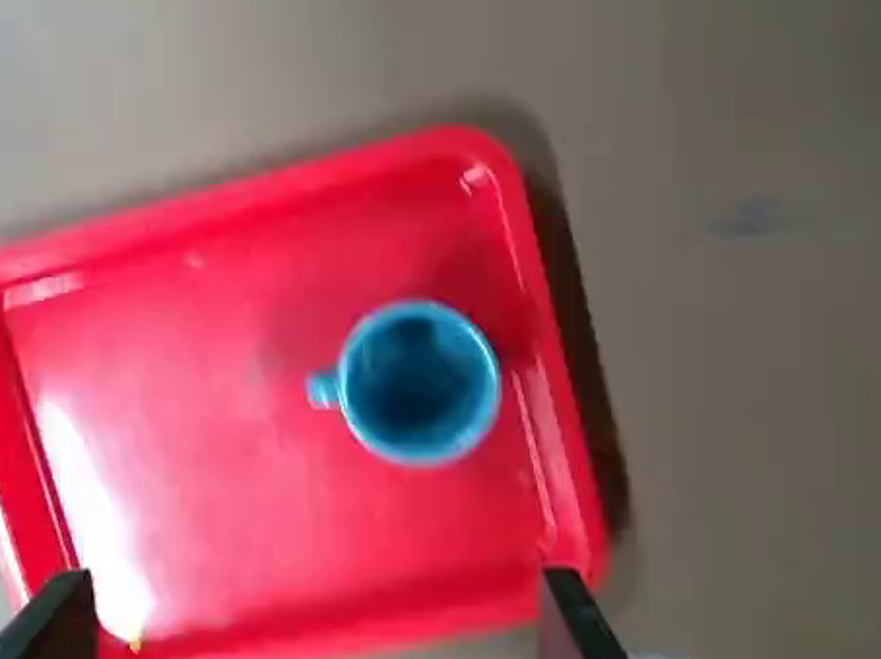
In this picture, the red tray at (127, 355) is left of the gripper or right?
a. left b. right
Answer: a
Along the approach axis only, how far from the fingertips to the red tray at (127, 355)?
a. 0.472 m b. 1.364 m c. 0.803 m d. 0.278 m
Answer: d
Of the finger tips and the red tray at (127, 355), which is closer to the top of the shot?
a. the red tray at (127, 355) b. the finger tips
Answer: a
